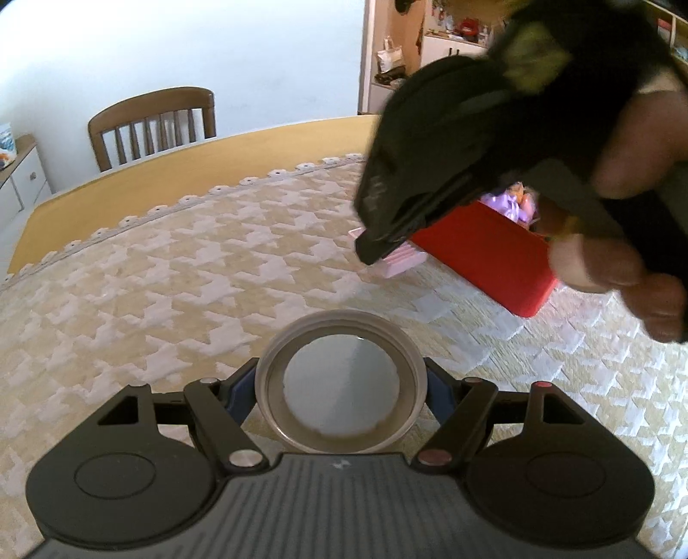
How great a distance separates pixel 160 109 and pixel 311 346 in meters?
1.00

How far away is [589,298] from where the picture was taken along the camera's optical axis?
0.23 meters

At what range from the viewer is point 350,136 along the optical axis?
17.61 inches

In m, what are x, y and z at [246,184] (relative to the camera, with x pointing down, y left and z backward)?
(-0.111, 0.103, -0.326)

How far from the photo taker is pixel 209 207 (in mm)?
294

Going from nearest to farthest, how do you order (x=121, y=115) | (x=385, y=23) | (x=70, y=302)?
(x=70, y=302)
(x=121, y=115)
(x=385, y=23)

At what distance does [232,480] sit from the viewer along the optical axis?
2.03 inches

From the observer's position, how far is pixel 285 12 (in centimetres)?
82.2

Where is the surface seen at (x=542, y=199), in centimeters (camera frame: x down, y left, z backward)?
(-3.2, -7.5, -10.0)

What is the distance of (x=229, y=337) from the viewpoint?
0.19 metres

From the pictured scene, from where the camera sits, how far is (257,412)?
0.515 ft

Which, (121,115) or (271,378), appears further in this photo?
(121,115)

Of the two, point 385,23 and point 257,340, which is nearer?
point 257,340

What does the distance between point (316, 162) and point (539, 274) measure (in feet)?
0.94

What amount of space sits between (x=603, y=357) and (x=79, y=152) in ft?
4.29

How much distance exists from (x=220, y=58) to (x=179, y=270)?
39.75 inches

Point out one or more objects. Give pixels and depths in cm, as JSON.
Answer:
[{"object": "patterned tablecloth", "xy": [172, 275], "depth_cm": 22.5}, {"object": "round lid", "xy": [342, 383], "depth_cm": 12.9}]

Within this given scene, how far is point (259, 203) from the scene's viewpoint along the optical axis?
0.986 feet
